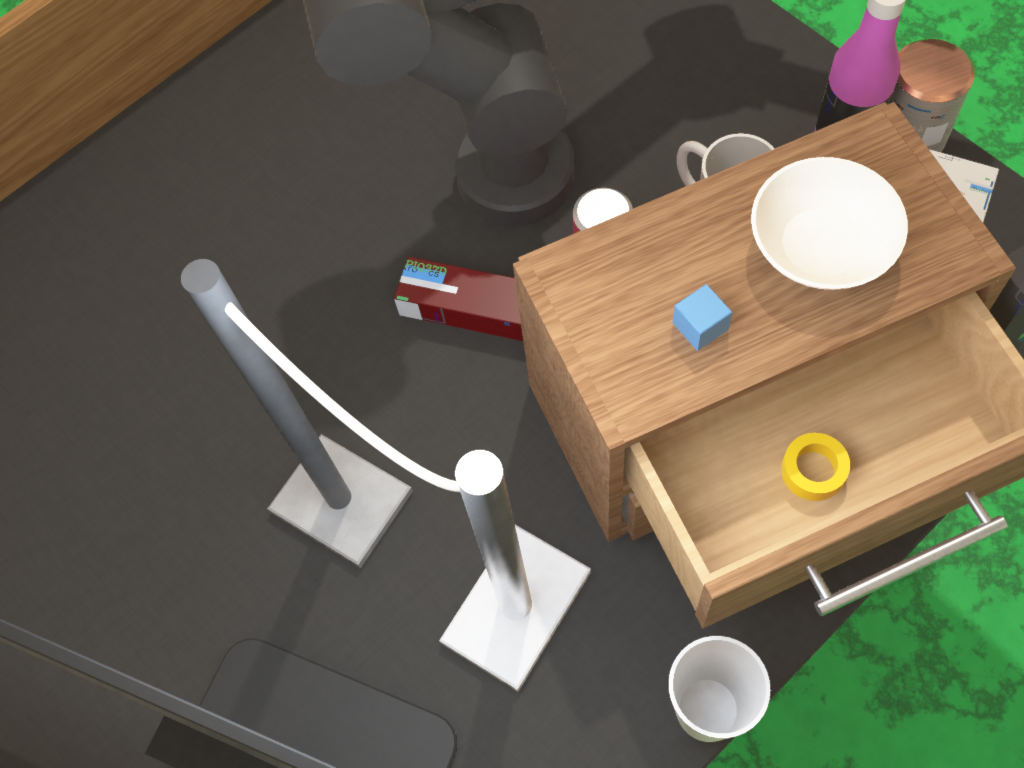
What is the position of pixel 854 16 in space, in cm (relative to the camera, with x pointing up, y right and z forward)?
(63.9, 59.6, 207.4)

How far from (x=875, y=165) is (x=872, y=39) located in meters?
0.164

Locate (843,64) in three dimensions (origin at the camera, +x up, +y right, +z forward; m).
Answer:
(0.288, 0.298, 1.073)

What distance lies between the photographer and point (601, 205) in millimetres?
1049

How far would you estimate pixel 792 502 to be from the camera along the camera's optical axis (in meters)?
0.937

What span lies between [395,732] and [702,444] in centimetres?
35.1

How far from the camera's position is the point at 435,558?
1.067m

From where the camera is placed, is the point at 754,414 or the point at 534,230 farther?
the point at 534,230

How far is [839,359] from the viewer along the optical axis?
985 millimetres

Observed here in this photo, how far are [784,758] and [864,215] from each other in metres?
0.925

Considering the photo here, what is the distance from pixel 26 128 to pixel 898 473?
911mm

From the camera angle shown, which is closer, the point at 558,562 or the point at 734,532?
the point at 734,532

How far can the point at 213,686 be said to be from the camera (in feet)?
3.359

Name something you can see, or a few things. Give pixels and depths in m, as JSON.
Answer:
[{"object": "block", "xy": [702, 317], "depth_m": 0.859}, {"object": "can", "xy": [933, 88], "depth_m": 1.104}]

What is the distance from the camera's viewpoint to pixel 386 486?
108.2 cm

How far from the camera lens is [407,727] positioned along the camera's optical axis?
0.999 m

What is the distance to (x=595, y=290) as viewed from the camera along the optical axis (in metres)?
0.907

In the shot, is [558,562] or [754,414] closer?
[754,414]
